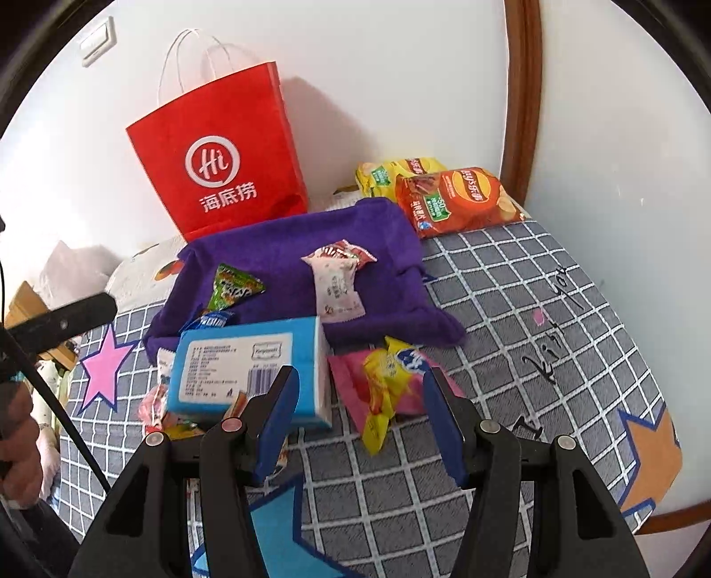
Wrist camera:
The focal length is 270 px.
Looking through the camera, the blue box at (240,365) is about 21.5 cm away.
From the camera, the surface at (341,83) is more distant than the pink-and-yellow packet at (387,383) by 16.8 cm.
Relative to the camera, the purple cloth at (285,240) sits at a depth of 39.8 cm.
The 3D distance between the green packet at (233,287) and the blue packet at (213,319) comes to 4.7 cm.
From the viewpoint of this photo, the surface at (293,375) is 10.9 cm away.
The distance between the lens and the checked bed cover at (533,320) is 27.1 cm.
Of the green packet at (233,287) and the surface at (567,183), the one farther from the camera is the surface at (567,183).
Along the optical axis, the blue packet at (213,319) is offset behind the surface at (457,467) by 22.3 cm.
